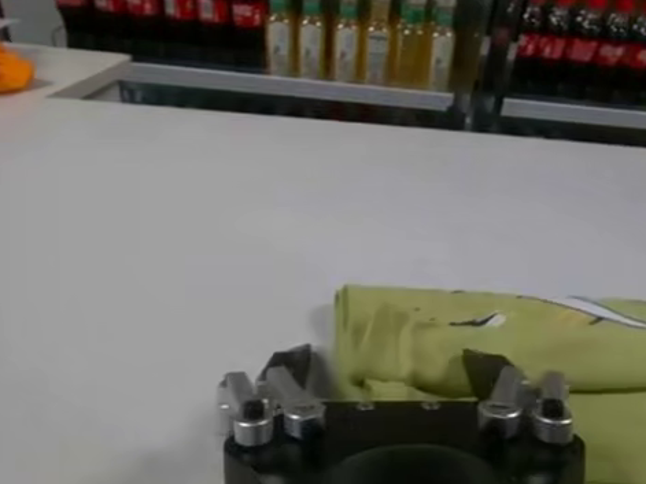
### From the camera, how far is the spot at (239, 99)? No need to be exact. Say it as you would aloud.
forty-eight inches

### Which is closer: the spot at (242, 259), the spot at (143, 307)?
the spot at (143, 307)

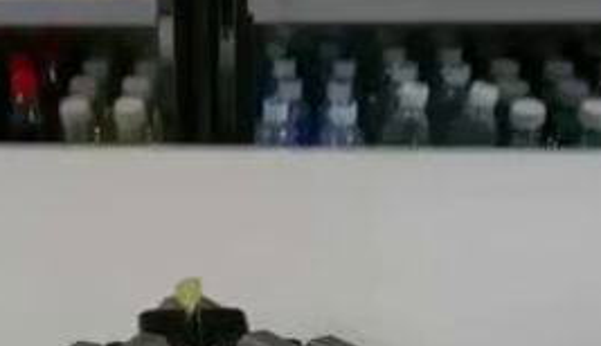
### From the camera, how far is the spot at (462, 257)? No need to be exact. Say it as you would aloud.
twelve inches

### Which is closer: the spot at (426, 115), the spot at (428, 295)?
the spot at (428, 295)

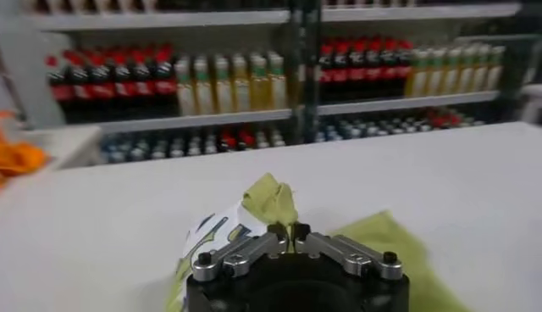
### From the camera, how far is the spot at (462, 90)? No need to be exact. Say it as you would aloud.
forty-nine inches

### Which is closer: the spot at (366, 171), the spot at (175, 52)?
the spot at (366, 171)

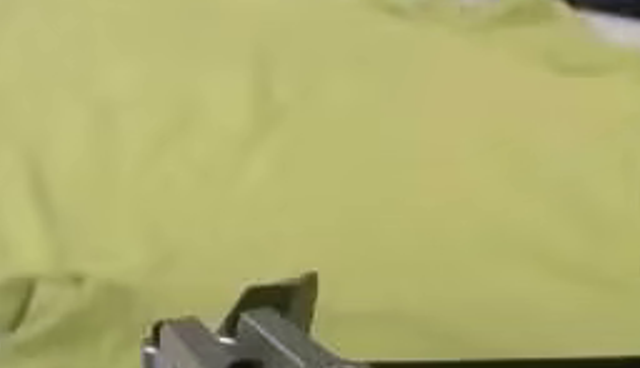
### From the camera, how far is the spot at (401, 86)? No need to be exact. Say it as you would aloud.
twenty inches

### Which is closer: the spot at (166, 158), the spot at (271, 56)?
the spot at (166, 158)

